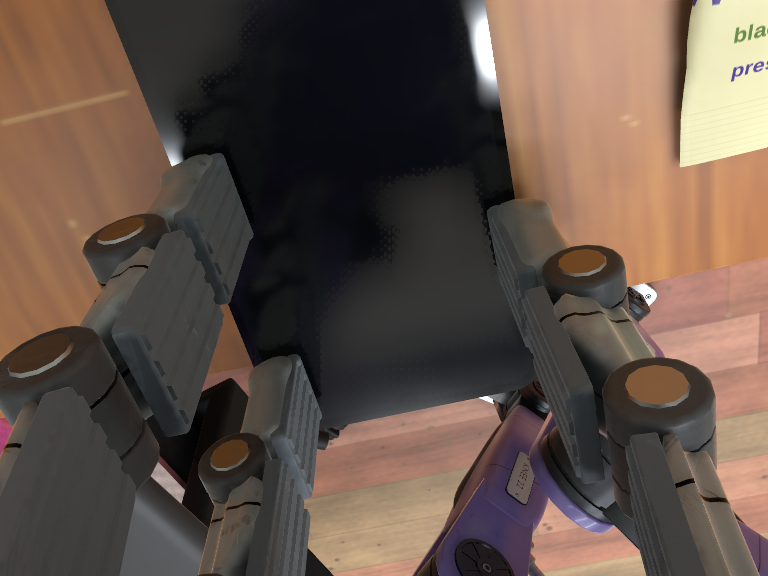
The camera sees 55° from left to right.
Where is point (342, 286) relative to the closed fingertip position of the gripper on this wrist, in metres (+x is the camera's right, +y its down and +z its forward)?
(-0.011, -0.007, 0.022)

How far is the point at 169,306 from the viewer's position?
11.0 centimetres

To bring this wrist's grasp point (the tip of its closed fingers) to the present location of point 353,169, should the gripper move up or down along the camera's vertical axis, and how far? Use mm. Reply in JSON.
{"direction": "up", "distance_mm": 32}

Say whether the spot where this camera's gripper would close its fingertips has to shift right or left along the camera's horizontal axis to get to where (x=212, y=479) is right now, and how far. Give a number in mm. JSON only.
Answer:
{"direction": "left", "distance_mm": 36}

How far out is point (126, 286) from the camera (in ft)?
0.359

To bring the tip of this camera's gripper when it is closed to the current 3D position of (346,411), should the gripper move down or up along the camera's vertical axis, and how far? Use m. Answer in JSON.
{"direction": "down", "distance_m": 0.027}

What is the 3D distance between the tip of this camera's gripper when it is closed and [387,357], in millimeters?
35

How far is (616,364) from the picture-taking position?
0.112 meters

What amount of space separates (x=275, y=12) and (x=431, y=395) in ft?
0.335

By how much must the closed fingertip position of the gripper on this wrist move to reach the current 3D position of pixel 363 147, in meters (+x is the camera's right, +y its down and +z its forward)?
(-0.005, -0.037, 0.005)

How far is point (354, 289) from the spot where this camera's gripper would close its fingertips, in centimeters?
2.5

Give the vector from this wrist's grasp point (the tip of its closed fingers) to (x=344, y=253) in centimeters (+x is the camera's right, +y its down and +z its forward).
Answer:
(-1.0, -1.4, 1.8)

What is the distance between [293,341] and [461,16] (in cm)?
8.6

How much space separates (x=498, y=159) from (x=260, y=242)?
0.187 feet

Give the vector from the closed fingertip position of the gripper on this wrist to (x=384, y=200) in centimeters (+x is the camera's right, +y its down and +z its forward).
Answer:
(-0.1, -2.6, 1.1)

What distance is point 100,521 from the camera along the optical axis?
0.086m

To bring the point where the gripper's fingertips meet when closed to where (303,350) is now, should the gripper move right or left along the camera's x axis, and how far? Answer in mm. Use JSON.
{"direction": "left", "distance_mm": 21}

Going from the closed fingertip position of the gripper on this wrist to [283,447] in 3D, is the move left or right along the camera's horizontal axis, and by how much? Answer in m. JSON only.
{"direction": "left", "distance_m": 0.022}

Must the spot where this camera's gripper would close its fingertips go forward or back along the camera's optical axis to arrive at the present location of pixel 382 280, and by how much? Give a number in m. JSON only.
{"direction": "forward", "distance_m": 0.022}

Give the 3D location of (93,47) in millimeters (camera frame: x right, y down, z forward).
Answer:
(-58, -48, 148)
